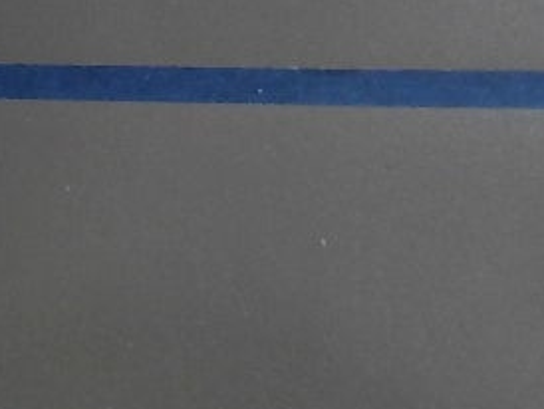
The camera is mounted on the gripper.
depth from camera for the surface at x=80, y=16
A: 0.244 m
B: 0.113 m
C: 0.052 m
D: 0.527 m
A
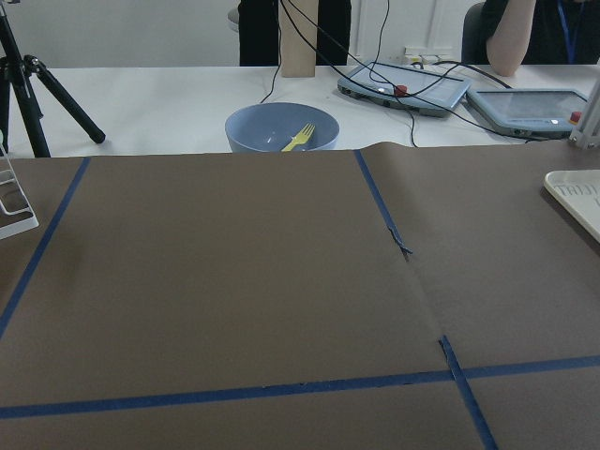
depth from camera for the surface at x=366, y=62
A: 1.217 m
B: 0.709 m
A
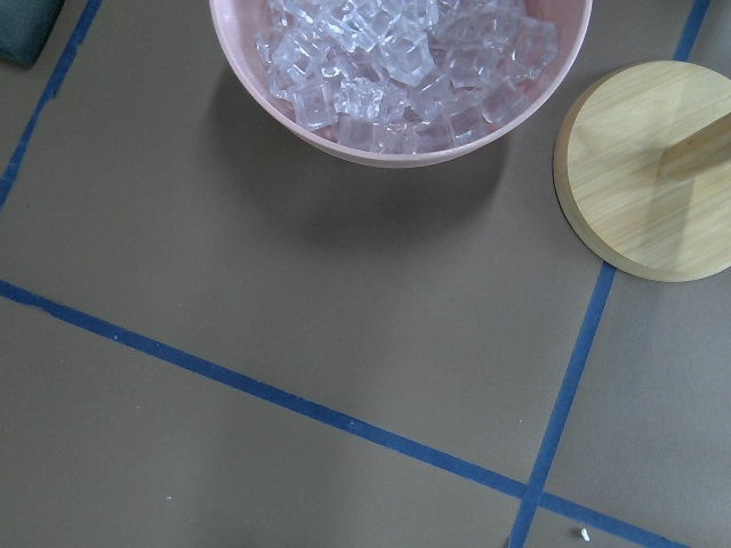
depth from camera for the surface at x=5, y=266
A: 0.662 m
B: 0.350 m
B
